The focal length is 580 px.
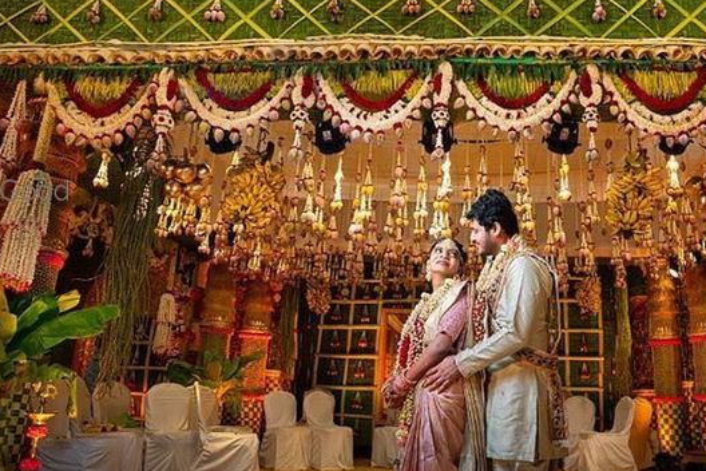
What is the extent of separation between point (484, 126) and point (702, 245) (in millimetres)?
4175

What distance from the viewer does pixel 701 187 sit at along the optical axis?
624 centimetres

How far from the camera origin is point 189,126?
7.56 m

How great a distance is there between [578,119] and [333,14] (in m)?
2.27

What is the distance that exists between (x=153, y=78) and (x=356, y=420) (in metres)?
9.13

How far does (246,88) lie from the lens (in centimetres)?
478

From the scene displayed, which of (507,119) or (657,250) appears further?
(657,250)

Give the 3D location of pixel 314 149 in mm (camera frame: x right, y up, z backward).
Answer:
(-384, 1024, -7014)

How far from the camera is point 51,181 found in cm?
543

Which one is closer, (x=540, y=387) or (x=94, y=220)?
(x=540, y=387)

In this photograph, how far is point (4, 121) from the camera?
200 inches

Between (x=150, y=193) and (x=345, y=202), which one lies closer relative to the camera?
(x=150, y=193)

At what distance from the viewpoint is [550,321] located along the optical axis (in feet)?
8.93

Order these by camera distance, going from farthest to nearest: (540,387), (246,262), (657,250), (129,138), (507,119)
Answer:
(246,262)
(657,250)
(129,138)
(507,119)
(540,387)

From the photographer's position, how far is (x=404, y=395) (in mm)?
2815

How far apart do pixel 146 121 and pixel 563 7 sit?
11.6 feet

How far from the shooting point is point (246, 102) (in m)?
4.76

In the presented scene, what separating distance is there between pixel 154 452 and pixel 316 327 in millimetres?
6059

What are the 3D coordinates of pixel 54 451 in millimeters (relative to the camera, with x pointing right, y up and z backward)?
(-2774, -2071, -6323)

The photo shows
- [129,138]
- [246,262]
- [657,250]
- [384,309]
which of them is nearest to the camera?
[129,138]

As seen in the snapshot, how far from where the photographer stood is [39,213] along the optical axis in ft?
16.6

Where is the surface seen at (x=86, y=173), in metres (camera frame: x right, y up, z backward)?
(-3.18, 0.79, -7.96)

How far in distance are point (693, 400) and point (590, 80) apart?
741 cm
